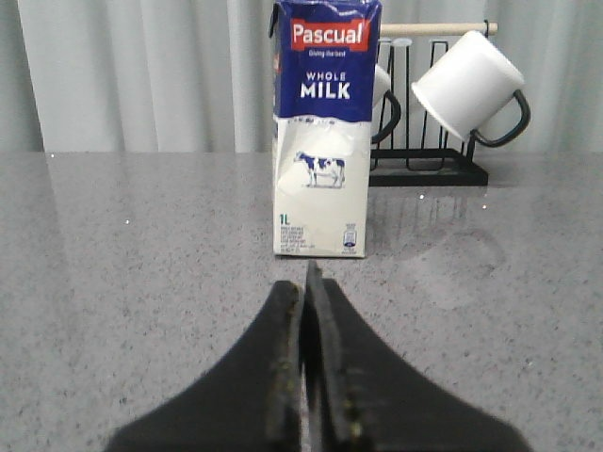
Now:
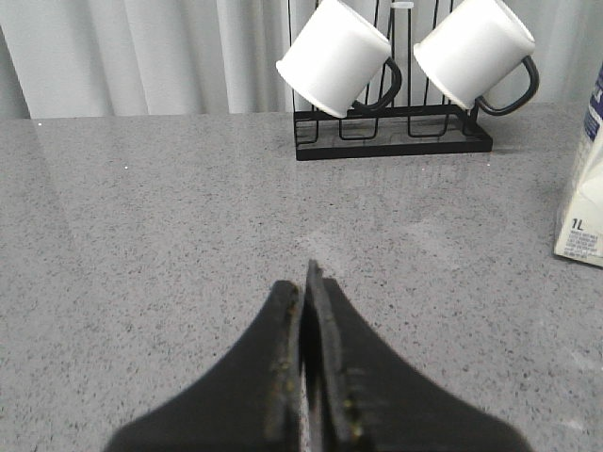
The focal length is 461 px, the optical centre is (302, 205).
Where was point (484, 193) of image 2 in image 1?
[482, 215]
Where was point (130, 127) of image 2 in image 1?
[139, 160]
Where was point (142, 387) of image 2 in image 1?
[137, 358]
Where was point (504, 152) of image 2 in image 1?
[500, 186]
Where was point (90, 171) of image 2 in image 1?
[98, 191]
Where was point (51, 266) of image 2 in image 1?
[53, 261]
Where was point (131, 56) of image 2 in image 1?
[146, 96]
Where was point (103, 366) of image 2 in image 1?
[98, 341]
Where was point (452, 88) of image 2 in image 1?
[449, 119]
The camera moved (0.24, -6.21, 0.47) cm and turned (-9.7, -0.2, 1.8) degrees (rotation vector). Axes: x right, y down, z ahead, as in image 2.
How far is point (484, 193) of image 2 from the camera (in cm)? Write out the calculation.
Match in image 1: (482, 215)
Lens distortion: small
With the camera's turn undone = (482, 215) rotated by (9.7, 0.2, -1.8) degrees = (485, 131)
Disparity in y = 131 − 193 = -62 px
Pixels from centre = 131 − 205 = -74 px
Depth = (focal length × move down − pixels from centre × move ahead) / disparity = (461 × (-6.21) − (-74) × 0.47) / (-62) = (-2862.81 − (-34.78)) / (-62) = -2828.03 / (-62) = 45.6 cm
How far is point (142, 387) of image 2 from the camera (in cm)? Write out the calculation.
Match in image 1: (137, 358)
Lens distortion: small
With the camera's turn undone = (137, 358) rotated by (9.7, 0.2, -1.8) degrees = (149, 280)
Disparity in y = 280 − 387 = -107 px
Pixels from centre = 280 − 205 = 75 px
Depth = (focal length × move down − pixels from centre × move ahead) / disparity = (461 × (-6.21) − 75 × 0.47) / (-107) = (-2862.81 − 35.25) / (-107) = -2898.06 / (-107) = 27.1 cm
